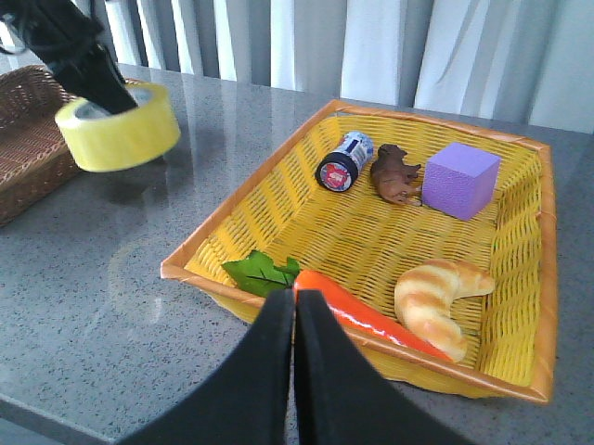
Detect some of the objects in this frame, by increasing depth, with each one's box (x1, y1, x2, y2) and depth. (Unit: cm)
orange toy carrot: [293, 270, 451, 362], 37.1 cm
croissant: [394, 259, 495, 362], 38.5 cm
yellow tray: [161, 100, 557, 403], 50.0 cm
purple cube: [422, 143, 500, 221], 50.8 cm
brown wicker basket: [0, 65, 80, 226], 51.6 cm
brown toy animal: [370, 144, 420, 206], 56.0 cm

